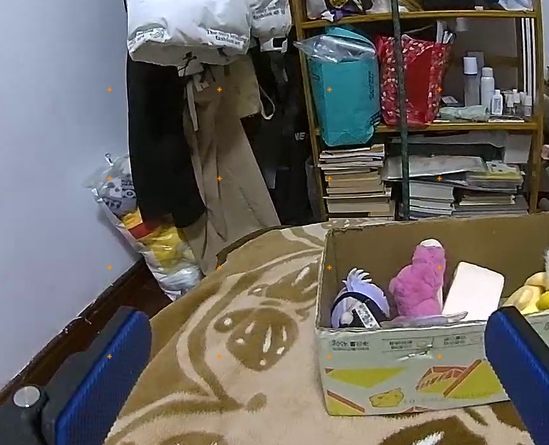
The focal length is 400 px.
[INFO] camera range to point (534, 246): 356mm
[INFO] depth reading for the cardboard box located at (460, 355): 259mm
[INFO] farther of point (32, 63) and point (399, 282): point (32, 63)
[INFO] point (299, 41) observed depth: 1016mm
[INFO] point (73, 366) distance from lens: 79mm
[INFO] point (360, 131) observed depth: 1096mm
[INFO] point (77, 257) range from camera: 1110mm
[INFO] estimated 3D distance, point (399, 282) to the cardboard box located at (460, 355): 96mm
